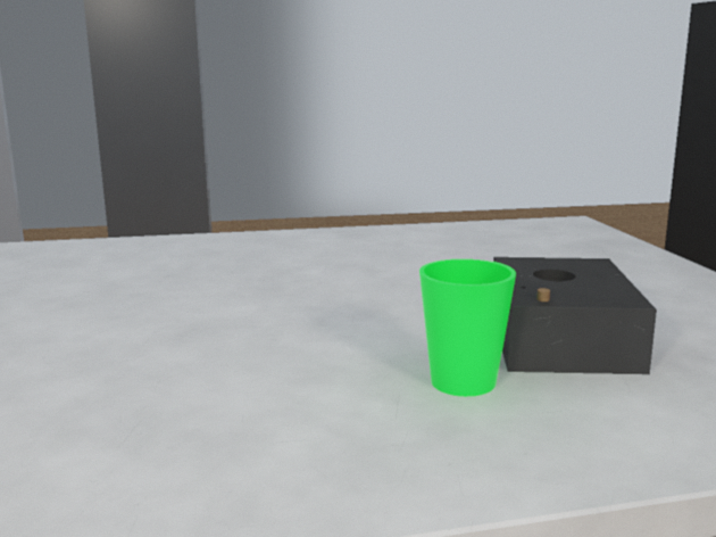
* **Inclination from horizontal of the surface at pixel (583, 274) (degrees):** 0
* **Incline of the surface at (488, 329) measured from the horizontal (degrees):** 83
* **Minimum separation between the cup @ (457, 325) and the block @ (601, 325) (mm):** 10
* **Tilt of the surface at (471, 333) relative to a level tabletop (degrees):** 83
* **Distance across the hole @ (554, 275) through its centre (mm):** 35
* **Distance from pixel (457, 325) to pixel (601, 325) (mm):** 119
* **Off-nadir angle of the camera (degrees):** 74
